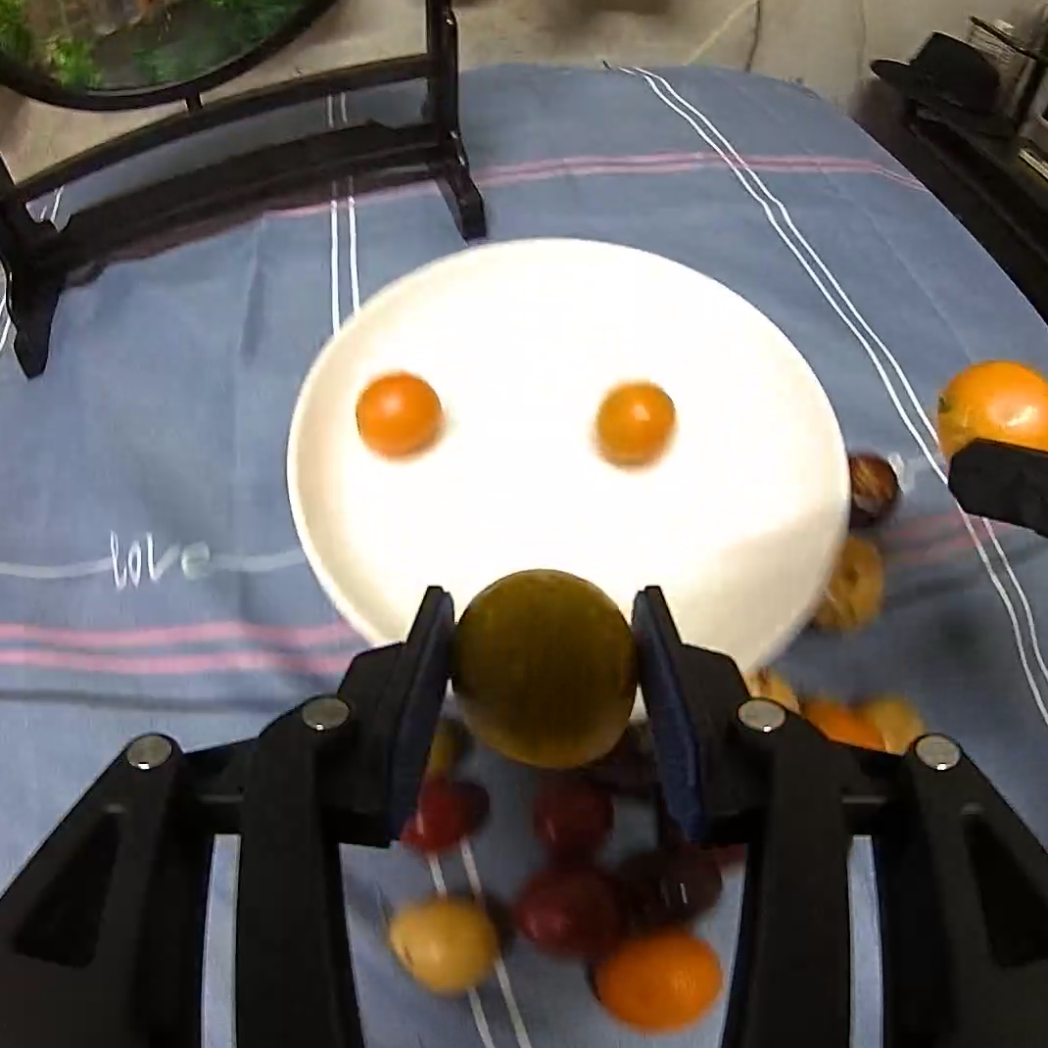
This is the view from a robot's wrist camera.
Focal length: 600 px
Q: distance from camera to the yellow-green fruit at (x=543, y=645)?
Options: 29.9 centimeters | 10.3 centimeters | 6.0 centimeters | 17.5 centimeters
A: 10.3 centimeters
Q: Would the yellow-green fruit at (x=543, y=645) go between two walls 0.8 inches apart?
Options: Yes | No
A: No
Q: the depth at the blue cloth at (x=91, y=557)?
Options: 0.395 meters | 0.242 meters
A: 0.242 meters
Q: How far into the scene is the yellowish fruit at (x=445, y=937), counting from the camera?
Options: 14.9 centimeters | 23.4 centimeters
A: 14.9 centimeters
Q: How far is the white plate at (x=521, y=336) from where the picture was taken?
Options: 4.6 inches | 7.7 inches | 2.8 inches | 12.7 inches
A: 12.7 inches
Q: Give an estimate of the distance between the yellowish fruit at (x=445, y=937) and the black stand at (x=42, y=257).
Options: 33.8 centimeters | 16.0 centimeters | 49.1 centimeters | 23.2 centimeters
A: 49.1 centimeters
